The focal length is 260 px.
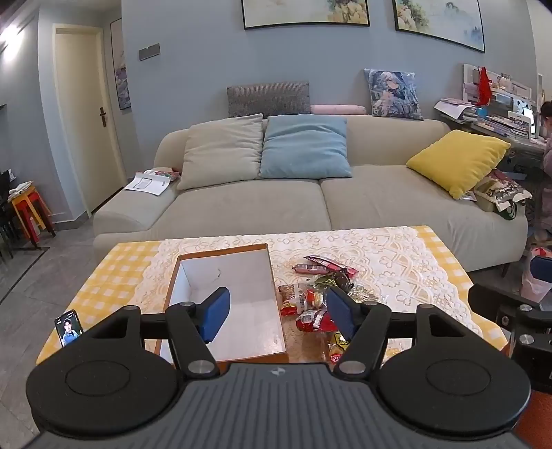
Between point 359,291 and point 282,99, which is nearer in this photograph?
point 359,291

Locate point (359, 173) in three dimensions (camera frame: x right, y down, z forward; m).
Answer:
(0.409, -0.285, 1.208)

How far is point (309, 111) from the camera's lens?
1.420 meters

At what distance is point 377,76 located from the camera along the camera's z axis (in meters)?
1.290

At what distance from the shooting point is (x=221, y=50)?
1.299 meters

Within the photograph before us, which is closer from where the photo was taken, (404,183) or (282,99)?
(404,183)

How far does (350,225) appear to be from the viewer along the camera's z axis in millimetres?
866

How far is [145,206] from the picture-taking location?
3.472 feet

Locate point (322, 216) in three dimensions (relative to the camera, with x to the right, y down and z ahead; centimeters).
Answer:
(17.0, -5.5, 94.0)

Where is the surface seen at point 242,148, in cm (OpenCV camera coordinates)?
(-17.4, -42.1, 126.2)

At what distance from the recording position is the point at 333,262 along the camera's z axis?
0.649 metres

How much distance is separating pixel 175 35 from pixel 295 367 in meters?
1.881

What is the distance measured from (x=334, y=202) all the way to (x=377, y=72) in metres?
0.997

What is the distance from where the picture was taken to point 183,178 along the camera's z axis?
1.235 m

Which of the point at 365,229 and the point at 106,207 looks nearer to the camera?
the point at 365,229

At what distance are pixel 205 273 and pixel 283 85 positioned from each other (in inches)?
49.50

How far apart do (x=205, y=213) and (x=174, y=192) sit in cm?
36.3

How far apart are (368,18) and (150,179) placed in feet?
5.346

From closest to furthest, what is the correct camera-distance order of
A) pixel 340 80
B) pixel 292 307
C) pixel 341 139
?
pixel 292 307 → pixel 341 139 → pixel 340 80

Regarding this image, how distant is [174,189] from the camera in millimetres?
1254

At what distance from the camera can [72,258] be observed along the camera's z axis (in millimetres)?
1566

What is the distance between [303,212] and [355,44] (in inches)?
47.11

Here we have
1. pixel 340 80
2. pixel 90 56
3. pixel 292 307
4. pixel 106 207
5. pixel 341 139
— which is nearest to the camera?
pixel 292 307
